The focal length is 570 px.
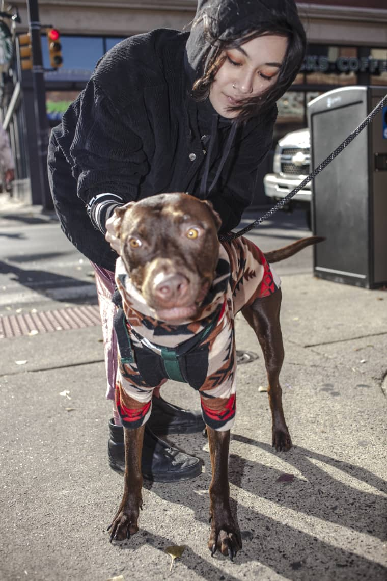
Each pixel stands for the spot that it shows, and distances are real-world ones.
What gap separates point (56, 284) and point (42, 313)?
4.31 ft

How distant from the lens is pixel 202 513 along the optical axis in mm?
2312

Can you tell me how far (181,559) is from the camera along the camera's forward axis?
204 centimetres

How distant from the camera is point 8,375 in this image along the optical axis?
3828 millimetres

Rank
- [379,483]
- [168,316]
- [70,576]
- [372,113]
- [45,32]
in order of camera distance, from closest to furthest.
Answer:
[168,316] < [70,576] < [379,483] < [372,113] < [45,32]

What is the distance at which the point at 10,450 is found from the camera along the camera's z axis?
2.84 metres

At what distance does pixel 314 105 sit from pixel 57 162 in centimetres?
413

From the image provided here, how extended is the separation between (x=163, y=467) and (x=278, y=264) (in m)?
5.43

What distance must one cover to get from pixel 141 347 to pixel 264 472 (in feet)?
3.29

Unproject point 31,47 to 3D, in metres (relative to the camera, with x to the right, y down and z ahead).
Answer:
(-4.14, -6.21, 14.50)

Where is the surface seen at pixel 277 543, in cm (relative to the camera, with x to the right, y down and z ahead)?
(31, 93, 209)

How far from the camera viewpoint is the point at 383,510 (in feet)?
7.34

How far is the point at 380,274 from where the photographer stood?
5.73 metres

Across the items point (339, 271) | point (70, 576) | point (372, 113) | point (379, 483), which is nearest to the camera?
point (70, 576)

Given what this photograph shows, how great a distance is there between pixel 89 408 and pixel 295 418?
1.18 meters

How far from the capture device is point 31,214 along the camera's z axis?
16.1 meters

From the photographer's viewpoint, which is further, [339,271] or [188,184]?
[339,271]

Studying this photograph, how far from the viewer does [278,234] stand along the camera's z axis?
10391 millimetres

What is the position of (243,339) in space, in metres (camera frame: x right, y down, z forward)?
(0.39, 0.38, 4.44)

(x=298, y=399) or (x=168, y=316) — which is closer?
(x=168, y=316)

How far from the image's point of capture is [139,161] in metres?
2.30

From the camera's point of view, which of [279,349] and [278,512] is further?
[279,349]

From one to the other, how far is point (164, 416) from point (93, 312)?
255 cm
